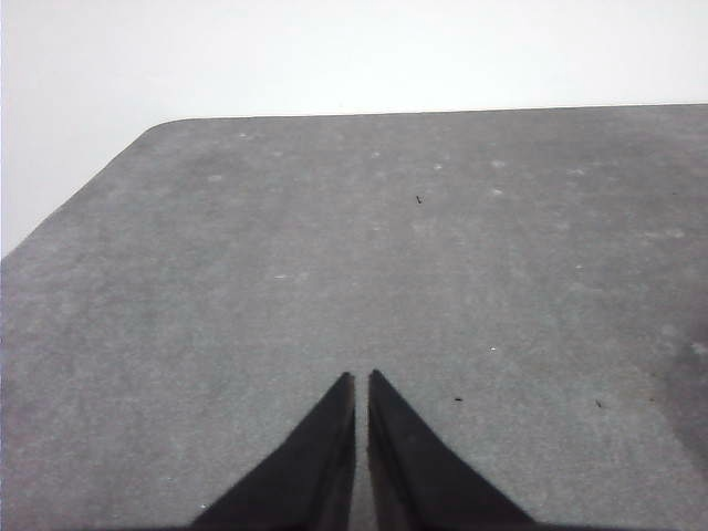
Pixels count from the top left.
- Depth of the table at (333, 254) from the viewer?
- about 0.399 m
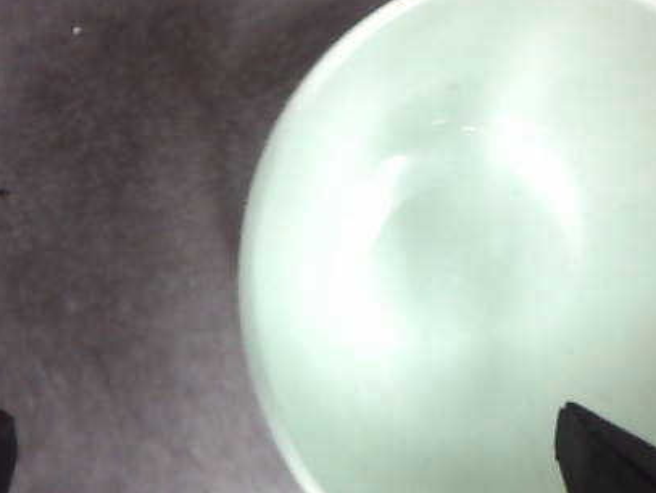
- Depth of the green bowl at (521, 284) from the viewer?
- about 0.214 m
